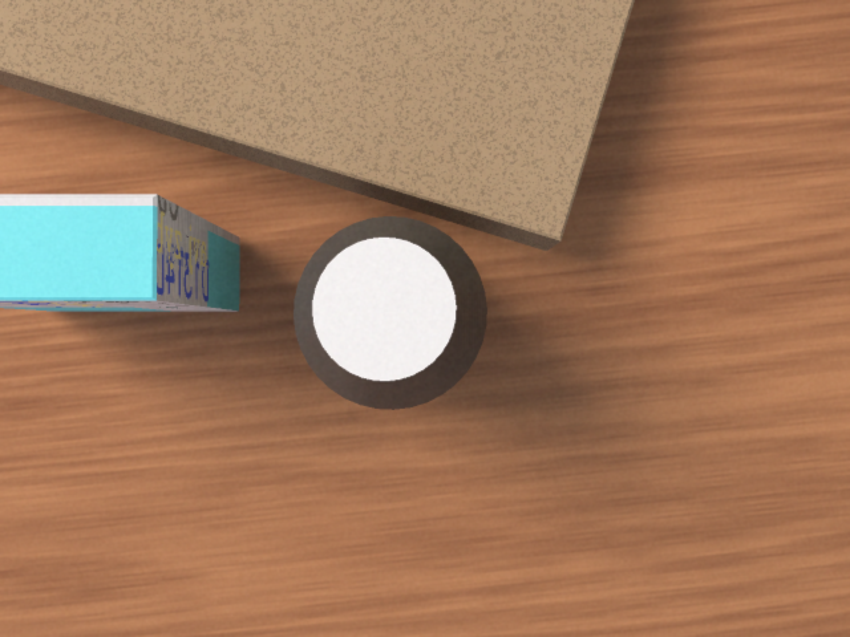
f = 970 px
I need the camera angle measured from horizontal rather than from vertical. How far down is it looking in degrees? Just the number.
89

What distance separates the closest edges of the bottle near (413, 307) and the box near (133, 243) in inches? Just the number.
1

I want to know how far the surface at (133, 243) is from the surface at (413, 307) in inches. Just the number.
3

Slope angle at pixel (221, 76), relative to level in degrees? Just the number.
0

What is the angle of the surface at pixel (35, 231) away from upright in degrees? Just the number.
90

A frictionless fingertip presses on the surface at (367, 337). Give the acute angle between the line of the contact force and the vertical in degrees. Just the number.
0

